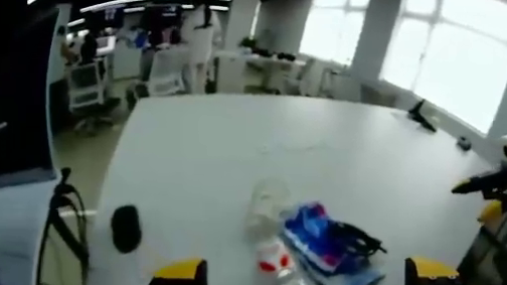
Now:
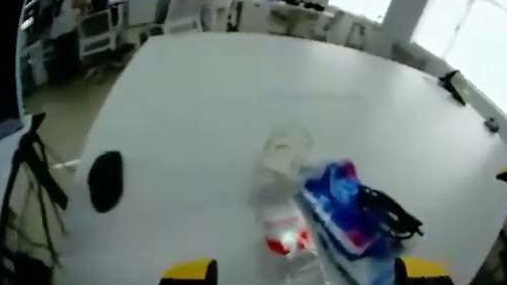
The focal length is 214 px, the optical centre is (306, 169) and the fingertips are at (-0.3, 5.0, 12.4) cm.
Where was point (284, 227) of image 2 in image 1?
[270, 253]
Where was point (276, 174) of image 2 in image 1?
[261, 218]
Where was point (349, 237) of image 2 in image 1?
[323, 259]
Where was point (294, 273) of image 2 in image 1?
out of view
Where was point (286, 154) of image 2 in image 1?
[269, 202]
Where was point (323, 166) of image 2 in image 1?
[296, 209]
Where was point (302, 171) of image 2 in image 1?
[281, 214]
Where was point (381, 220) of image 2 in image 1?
[348, 244]
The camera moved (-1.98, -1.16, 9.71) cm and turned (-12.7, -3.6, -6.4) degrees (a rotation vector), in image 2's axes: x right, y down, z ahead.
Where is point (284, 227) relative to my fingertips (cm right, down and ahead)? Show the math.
Match in image 1: (270, 253)
Lens distortion: too large to triangulate
Depth by eye ≈ 21.7 cm
Right of the camera ≈ -2.4 cm
Down from the camera ≈ 6.1 cm
From the fingertips = (right, down, depth) - fingertips = (-2.4, 6.1, 21.7) - (-0.3, 5.0, 12.4) = (-2.1, 1.1, 9.3) cm
Would the fingertips close on that exact spot? no
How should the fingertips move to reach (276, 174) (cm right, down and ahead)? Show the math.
Match in image 1: (261, 218)
Lens distortion: small
Without the rotation = (261, 218) rotated by (12.7, 3.6, 6.4) degrees = (273, 165)
Disparity in y = 165 - 174 = -9 px, too small to triangulate
Depth by eye ≈ 27.8 cm
Right of the camera = (x - centre x) · depth / focal length = (276 - 306) · 27.8 / 214 = -3.9 cm
Down from the camera = (y - centre y) · depth / focal length = (174 - 169) · 27.8 / 214 = 0.6 cm
From the fingertips = (right, down, depth) - fingertips = (-3.9, 0.6, 27.8) - (-0.3, 5.0, 12.4) = (-3.6, -4.4, 15.4) cm
Would the fingertips close on that exact spot? no
